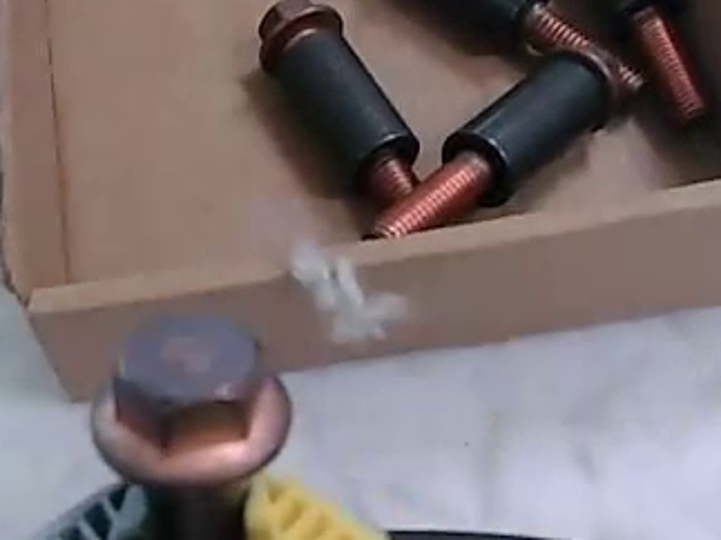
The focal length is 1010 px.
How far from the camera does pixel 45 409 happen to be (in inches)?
8.51

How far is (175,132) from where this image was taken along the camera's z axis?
0.267m

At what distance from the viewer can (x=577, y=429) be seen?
0.224m

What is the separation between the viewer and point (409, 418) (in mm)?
224

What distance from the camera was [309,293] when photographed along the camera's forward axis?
0.210 meters

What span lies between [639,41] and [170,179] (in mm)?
125

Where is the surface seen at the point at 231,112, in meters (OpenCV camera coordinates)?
(-0.035, -0.042, 0.271)

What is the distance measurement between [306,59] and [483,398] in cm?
9.7

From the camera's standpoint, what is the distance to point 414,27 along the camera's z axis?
28.6 cm

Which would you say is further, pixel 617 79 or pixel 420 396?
pixel 617 79

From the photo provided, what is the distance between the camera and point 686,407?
227mm

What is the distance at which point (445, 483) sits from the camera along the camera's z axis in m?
0.217

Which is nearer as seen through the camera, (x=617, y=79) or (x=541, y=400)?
(x=541, y=400)

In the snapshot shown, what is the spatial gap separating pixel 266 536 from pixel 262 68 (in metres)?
0.185

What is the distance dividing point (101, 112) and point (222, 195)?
0.145 ft

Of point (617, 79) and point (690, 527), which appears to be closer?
point (690, 527)

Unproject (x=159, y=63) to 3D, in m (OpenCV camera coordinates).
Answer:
(-0.056, -0.058, 0.278)

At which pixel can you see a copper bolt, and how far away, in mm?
[190, 409], 104 mm
